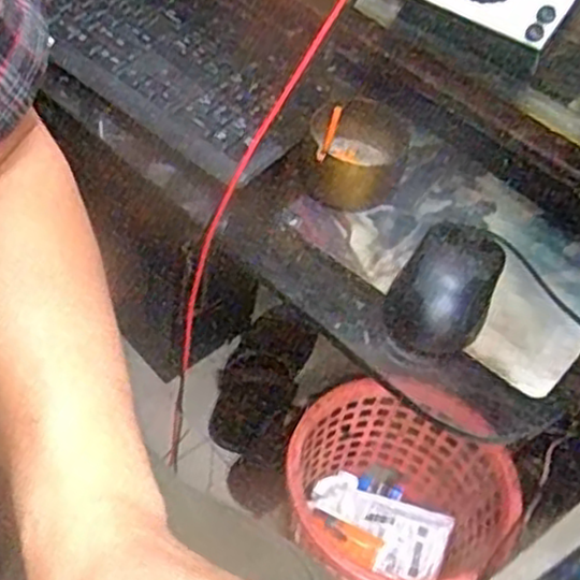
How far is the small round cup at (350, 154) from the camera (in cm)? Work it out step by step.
Edge pixels: (355, 96), (355, 212)
True size ≈ 8.5 cm
Size in pixels = 212 − 96 = 116 px
Focal length ≈ 800 px
Distance from the camera = focal length × true size ÷ size in pixels = 800 × 8.5 ÷ 116 = 58.6 cm
